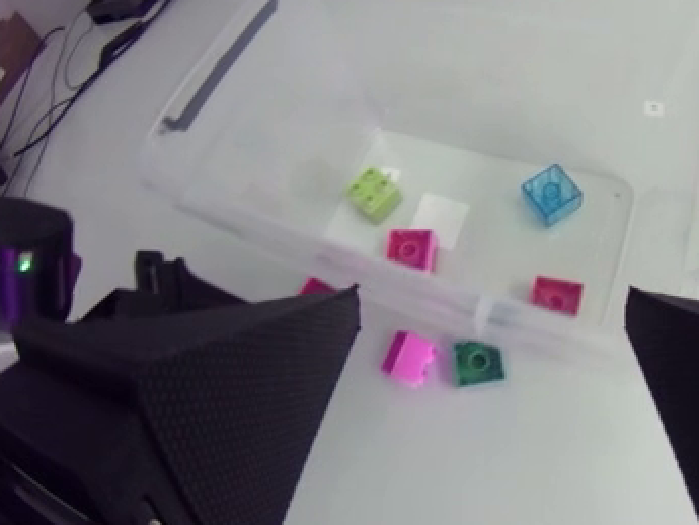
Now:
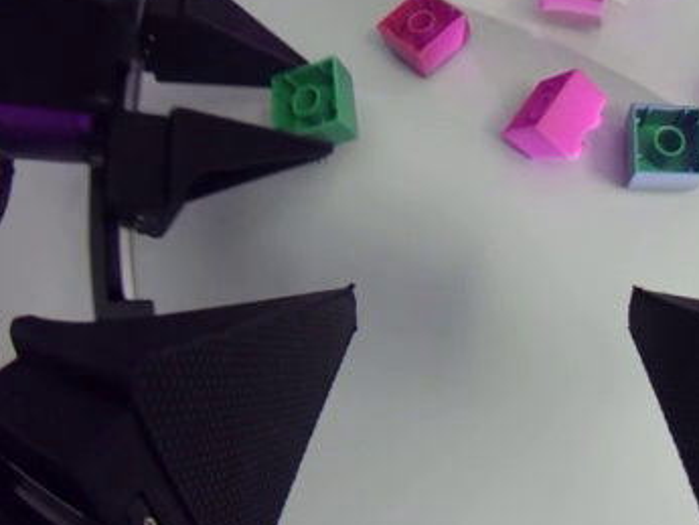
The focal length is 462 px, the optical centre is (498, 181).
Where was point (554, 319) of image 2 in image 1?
[434, 474]
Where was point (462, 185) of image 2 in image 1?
[365, 402]
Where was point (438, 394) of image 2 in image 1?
[378, 524]
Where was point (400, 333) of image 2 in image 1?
[349, 493]
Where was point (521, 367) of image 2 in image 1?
[421, 504]
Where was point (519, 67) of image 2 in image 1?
[385, 317]
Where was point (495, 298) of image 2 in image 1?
[397, 467]
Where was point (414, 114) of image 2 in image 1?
hidden
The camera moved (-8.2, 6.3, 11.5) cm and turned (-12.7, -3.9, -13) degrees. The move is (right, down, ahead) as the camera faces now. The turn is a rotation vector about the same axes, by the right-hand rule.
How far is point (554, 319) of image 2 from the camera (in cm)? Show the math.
In image 1: (434, 474)
Lens distortion: too large to triangulate
Estimated depth ~ 18.1 cm
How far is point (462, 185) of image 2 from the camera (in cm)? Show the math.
In image 1: (365, 402)
Lens distortion: too large to triangulate
Estimated depth ~ 20.2 cm
